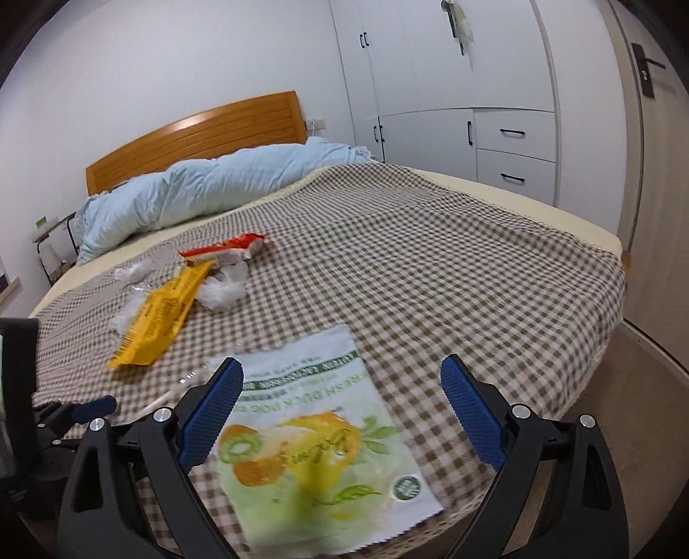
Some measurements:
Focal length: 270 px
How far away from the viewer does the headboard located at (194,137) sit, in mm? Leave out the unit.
1441
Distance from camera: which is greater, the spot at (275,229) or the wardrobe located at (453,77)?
wardrobe located at (453,77)
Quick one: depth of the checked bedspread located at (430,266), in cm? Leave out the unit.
31.6
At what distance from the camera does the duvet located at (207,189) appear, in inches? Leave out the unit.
29.7
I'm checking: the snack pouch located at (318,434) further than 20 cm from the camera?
No.
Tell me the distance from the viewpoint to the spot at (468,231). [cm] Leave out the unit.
37.9
